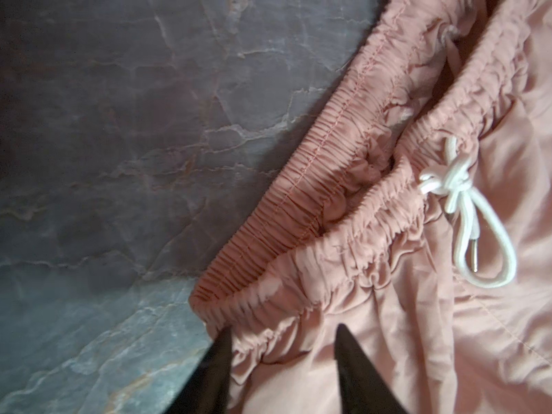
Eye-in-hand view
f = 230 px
<question>Estimate how far from the lens the spot at column 360, row 148 is.</question>
<answer>Approx. 0.130 m</answer>
<question>What depth does the camera see the spot at column 37, row 264 at?</question>
<answer>Approx. 0.107 m</answer>
<question>Checking: how far is the spot at column 377, row 76 from my camera right now?</question>
<answer>Approx. 0.131 m</answer>
<question>I want to know how far the spot at column 74, row 182 is from the camera.</question>
<answer>Approx. 0.108 m</answer>
<question>Does the spot at column 103, row 311 lie beyond 0.2 m of the camera?</question>
<answer>No</answer>
